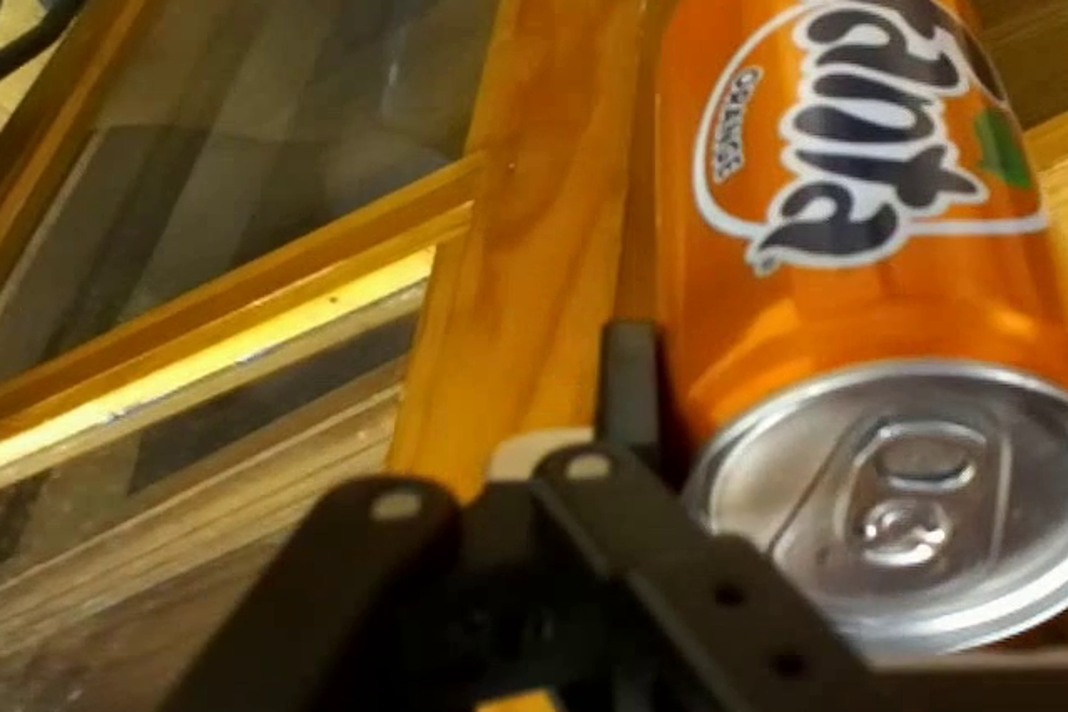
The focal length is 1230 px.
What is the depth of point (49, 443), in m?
0.448
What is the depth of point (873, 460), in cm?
14.1
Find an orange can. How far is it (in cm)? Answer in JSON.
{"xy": [878, 201], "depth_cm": 15.0}
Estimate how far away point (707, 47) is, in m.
0.190
